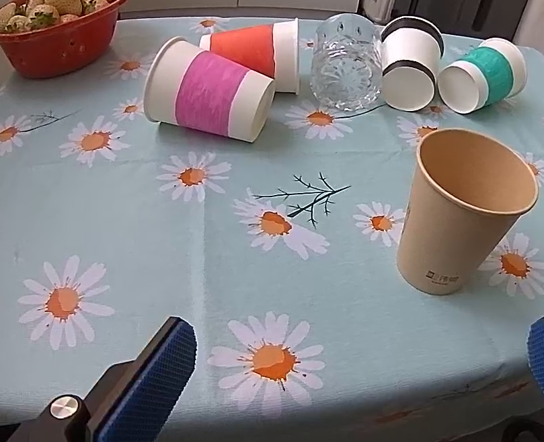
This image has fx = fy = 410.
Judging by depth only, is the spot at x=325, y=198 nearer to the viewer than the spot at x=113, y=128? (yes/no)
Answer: Yes
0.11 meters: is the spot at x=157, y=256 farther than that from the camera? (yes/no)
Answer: Yes
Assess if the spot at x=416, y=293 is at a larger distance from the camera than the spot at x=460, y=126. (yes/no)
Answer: No
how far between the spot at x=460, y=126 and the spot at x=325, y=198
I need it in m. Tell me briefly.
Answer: The distance is about 0.189 meters.
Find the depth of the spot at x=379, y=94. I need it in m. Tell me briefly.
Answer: Depth: 0.401 meters.
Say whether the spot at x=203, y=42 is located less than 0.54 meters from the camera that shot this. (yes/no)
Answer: Yes
